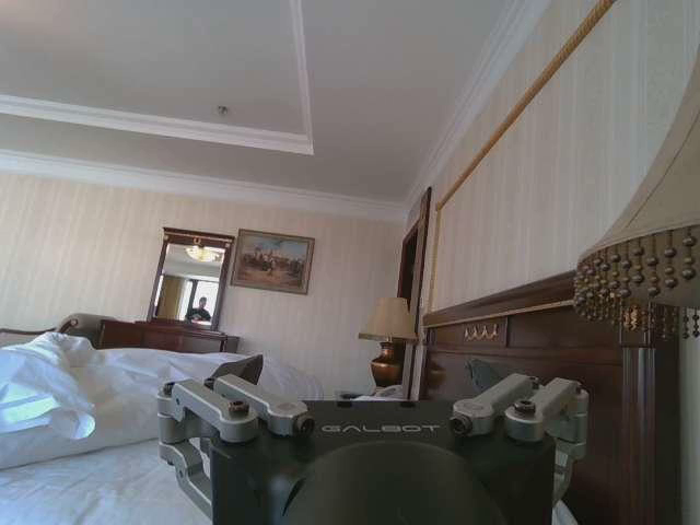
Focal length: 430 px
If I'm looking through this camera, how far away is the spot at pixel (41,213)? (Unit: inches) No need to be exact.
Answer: 177 inches.
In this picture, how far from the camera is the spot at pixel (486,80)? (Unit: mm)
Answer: 2242 millimetres.
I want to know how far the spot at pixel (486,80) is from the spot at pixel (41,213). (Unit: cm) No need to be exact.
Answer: 458 centimetres.
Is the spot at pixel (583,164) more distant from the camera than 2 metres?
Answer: No.
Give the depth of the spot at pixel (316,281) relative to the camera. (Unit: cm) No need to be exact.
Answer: 447 centimetres.
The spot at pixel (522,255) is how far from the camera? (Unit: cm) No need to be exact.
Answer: 153 centimetres.
